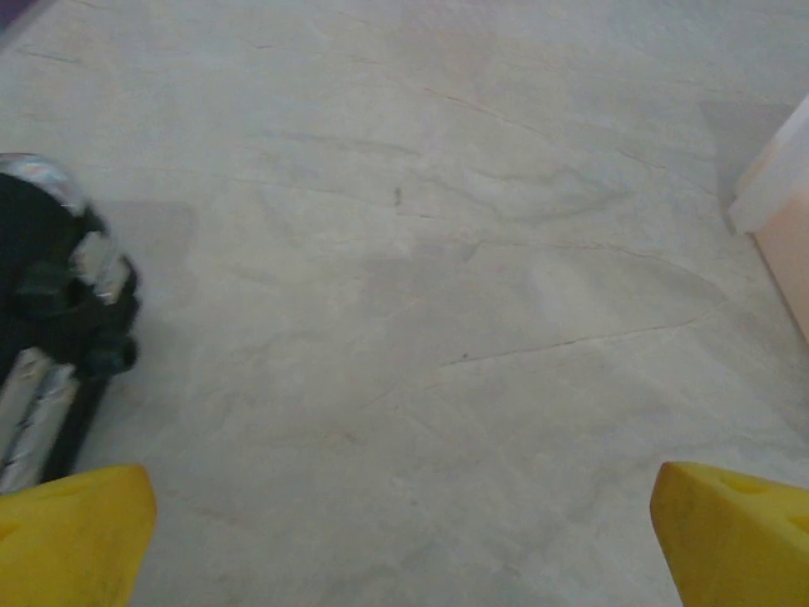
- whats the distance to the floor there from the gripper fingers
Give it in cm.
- Around 10.6 centimeters.
